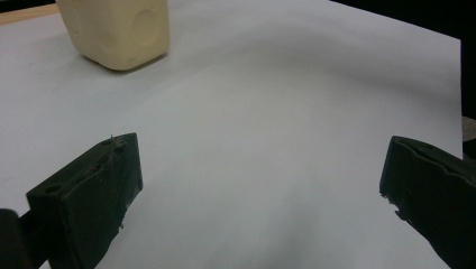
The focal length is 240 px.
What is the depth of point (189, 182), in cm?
17.0
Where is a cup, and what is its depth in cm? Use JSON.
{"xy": [115, 30], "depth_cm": 21.7}
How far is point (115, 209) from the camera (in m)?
0.071
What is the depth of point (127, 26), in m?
0.221
